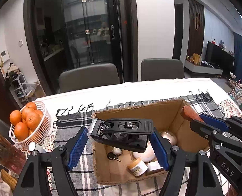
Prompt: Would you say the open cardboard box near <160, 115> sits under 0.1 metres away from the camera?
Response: no

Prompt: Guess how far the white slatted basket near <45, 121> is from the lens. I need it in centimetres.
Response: Its depth is about 31.0 centimetres.

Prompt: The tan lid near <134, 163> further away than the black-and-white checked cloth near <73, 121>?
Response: no

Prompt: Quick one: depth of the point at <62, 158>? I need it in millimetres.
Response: Looks like 59 millimetres.

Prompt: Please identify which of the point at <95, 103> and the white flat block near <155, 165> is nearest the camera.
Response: The white flat block near <155, 165>, I think.

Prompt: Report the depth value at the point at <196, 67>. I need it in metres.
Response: Maybe 1.900 metres.

